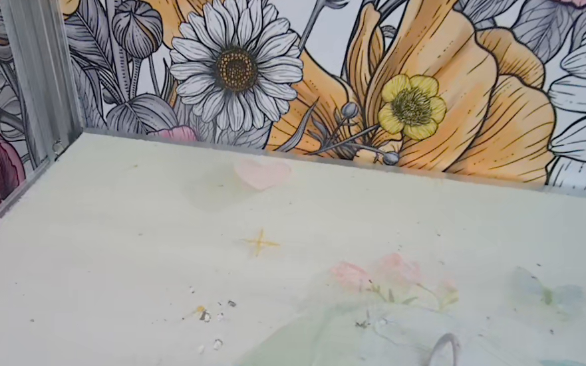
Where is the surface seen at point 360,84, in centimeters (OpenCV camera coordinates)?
(5.8, -8.3, 44.6)

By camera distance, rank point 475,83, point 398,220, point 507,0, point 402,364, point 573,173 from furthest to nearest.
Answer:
point 573,173, point 475,83, point 507,0, point 398,220, point 402,364

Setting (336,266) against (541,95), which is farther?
(541,95)

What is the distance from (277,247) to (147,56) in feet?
0.794

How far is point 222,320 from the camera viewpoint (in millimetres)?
265

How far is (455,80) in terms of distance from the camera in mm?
437

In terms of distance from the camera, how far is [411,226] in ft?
1.203

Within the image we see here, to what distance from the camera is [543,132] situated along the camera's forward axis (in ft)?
1.486

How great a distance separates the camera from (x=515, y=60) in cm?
42.5

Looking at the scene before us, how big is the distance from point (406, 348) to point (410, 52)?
10.09 inches

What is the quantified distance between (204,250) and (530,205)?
275mm

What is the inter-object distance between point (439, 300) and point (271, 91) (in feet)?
0.814

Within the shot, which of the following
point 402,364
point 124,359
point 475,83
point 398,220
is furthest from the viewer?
point 475,83

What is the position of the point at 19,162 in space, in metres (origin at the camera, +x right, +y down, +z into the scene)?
(-0.281, -0.021, 0.432)

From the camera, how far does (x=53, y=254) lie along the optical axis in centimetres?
29.5

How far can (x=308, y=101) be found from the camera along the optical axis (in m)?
0.457

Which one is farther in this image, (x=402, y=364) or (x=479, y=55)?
(x=479, y=55)

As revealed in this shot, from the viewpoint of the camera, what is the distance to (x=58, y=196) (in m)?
0.349

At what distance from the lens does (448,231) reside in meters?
0.367

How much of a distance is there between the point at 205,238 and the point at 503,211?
244 millimetres

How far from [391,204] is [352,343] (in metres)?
0.151

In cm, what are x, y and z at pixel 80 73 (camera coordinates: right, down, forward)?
(-22.6, -10.7, 46.3)

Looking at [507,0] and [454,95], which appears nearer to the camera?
[507,0]
